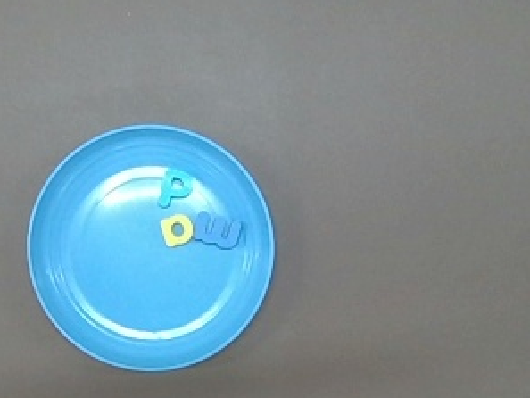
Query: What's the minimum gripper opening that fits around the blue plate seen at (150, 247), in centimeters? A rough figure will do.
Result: 20
